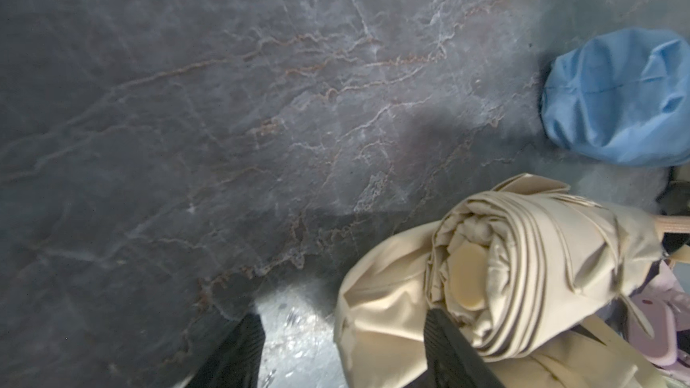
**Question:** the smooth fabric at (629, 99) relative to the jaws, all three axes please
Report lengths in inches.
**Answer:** 5.5 right; 2.5 up; 2.7 forward

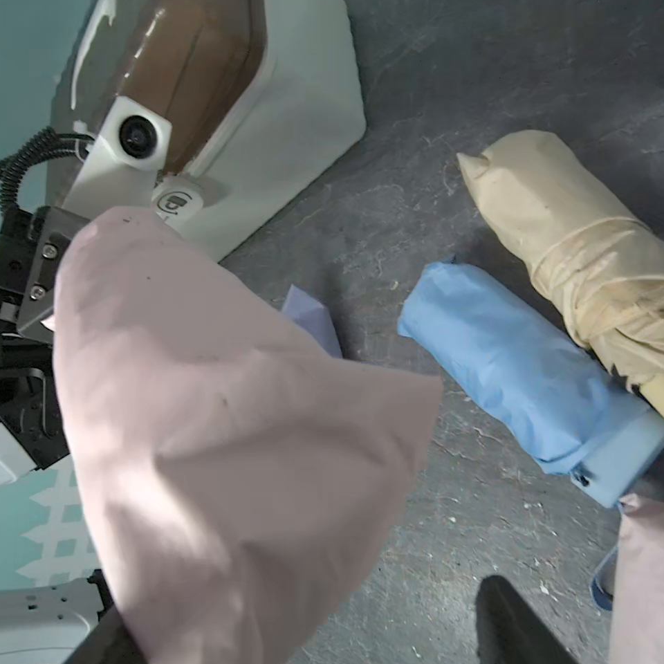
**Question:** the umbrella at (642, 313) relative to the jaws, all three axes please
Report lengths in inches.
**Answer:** 6.6 right; 0.2 up; 6.2 forward

